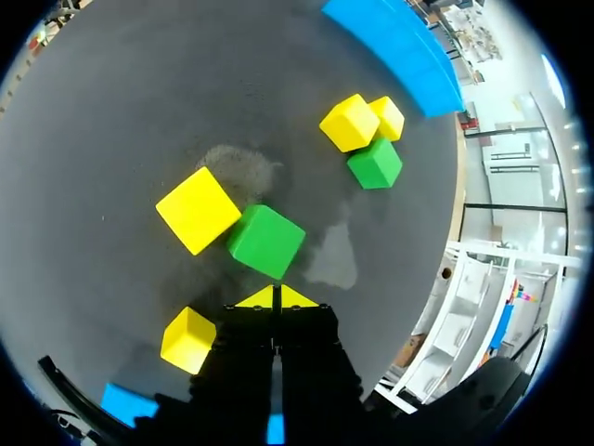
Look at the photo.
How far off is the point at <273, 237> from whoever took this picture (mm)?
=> 96 mm
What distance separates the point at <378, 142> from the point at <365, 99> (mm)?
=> 59 mm
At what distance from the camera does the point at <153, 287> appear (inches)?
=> 3.9 in
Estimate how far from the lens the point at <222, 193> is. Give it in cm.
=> 8.7 cm
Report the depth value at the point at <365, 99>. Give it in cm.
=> 15.2 cm
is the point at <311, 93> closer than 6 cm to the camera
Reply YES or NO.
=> NO
